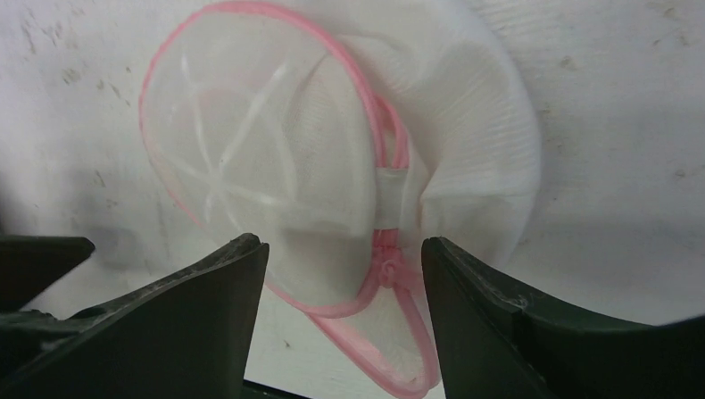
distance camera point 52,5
27.5 centimeters
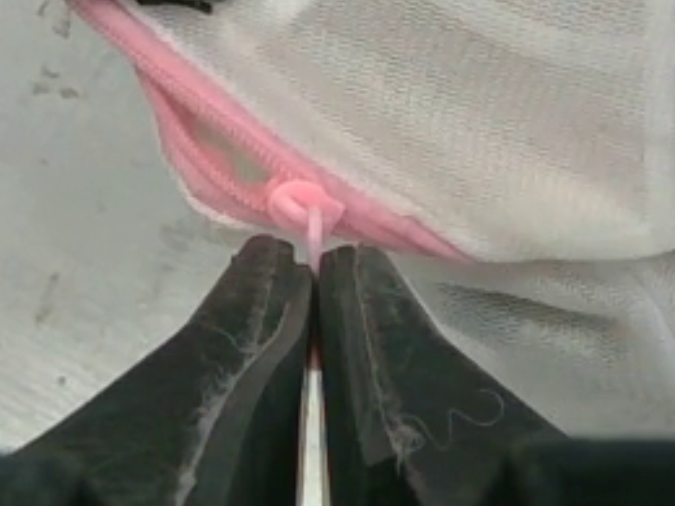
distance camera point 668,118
15.1 centimeters
